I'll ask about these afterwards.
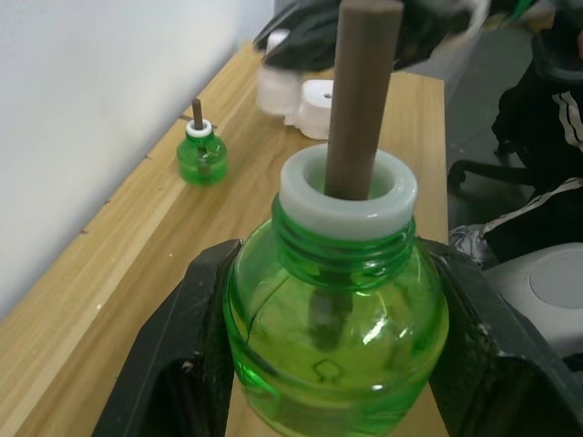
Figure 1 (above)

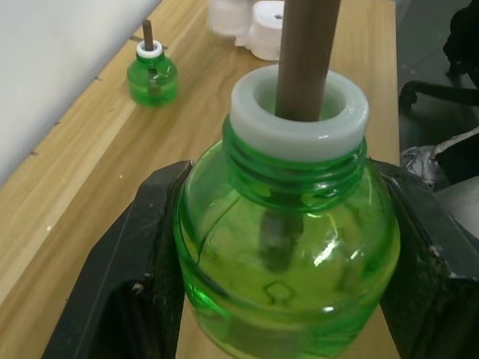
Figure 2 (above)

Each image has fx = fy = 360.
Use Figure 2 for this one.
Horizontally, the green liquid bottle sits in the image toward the left.
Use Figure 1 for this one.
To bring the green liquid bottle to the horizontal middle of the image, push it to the right.
